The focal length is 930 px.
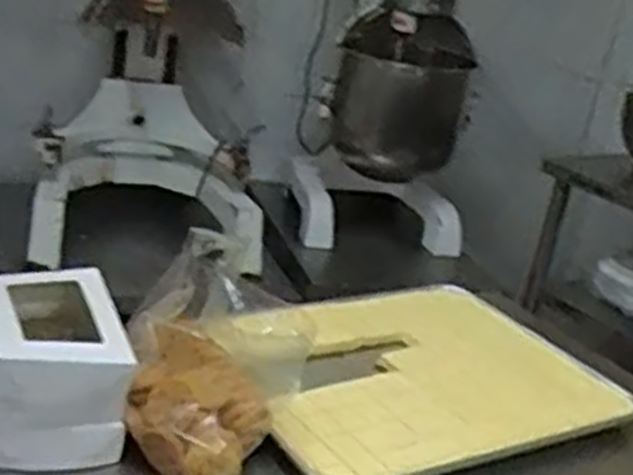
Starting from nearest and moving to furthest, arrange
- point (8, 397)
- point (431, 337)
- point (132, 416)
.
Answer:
point (8, 397), point (132, 416), point (431, 337)

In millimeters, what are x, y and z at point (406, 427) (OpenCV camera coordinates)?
(90, 196, 1017)

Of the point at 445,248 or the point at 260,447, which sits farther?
the point at 445,248

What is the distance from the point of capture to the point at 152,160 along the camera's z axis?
8.257ft

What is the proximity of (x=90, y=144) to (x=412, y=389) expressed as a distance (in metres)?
1.552

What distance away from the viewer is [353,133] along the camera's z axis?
2.579 meters

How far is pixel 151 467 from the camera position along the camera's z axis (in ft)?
2.875

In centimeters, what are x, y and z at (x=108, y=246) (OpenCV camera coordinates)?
(-52.5, 2.6, 233.0)

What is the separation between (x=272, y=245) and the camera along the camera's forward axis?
7.921 feet

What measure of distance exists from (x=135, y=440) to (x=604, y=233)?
5.987 feet

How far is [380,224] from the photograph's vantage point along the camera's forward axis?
2733 mm

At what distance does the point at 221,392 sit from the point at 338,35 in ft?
5.656

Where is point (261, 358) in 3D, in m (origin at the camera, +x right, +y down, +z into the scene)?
(-0.056, 0.122, 0.959)

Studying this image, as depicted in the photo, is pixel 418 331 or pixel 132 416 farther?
pixel 418 331

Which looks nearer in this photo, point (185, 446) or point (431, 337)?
point (185, 446)

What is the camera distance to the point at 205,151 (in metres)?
2.582

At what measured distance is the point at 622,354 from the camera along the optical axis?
2555 millimetres

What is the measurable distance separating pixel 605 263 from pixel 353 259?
2.050 feet

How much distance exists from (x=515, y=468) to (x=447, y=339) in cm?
26.6

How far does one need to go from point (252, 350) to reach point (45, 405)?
0.712ft

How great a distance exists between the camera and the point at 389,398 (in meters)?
1.069

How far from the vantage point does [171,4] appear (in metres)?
2.231

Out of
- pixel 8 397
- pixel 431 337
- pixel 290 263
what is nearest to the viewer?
pixel 8 397
